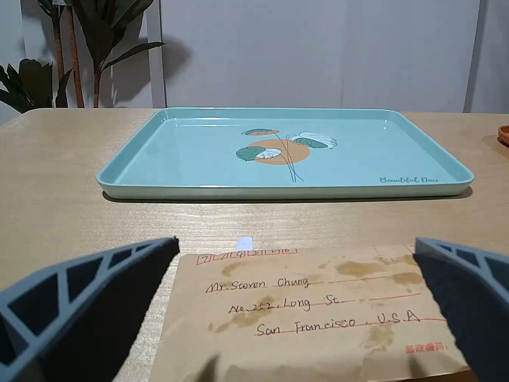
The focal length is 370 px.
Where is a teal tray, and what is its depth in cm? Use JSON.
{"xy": [189, 153], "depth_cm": 39.6}
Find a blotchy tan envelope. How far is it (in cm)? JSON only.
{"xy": [290, 320], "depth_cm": 16.6}
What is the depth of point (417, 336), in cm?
15.9
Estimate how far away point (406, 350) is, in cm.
15.5
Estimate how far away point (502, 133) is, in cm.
47.3
